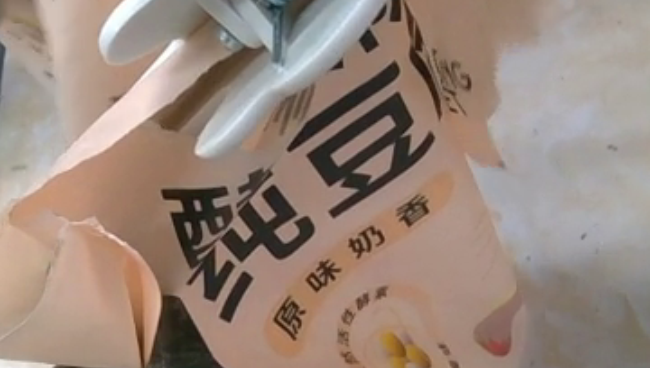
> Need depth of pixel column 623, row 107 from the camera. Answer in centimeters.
It's about 34.7 centimeters away.
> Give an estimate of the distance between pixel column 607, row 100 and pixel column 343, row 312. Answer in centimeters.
I get 21.7 centimeters.
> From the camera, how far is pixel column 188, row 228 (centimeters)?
13.5 centimeters from the camera.
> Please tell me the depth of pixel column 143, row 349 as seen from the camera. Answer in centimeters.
About 10.9 centimeters.
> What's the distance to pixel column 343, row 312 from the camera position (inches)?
6.9 inches.
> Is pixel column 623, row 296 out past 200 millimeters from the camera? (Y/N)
Y
